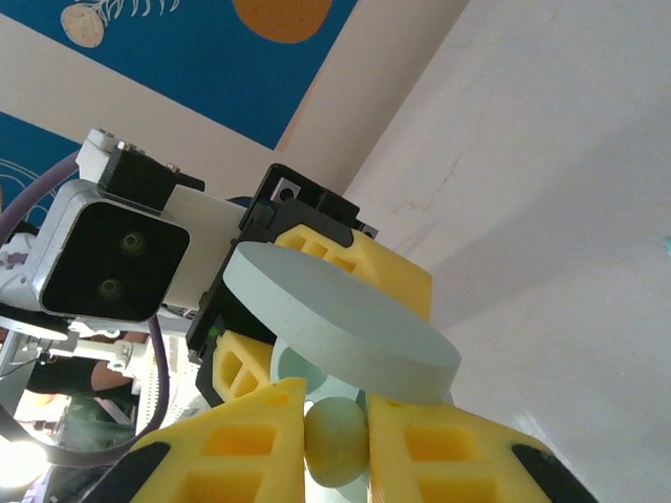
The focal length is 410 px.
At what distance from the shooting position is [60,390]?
1.332 metres

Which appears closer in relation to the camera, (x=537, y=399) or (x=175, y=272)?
(x=175, y=272)

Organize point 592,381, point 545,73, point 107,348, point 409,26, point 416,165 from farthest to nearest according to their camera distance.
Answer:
point 107,348
point 409,26
point 416,165
point 545,73
point 592,381

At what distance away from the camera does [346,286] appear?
0.091m

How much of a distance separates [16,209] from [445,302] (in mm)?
385

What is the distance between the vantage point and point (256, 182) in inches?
28.49

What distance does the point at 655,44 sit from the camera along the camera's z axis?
1.161 ft

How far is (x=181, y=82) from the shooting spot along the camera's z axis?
604mm

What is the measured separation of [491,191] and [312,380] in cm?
39.3

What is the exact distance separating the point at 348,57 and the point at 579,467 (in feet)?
1.986

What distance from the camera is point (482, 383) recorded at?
0.382 meters

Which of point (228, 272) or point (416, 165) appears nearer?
point (228, 272)

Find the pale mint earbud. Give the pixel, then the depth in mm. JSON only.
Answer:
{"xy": [336, 441], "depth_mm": 78}

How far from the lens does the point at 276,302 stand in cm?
7.7

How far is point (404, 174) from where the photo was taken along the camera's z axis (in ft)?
1.940

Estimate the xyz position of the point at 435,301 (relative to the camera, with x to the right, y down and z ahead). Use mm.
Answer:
(115, 56, 465)

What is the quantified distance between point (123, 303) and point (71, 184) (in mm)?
43

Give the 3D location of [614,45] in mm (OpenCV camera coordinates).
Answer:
(266, -194, 385)
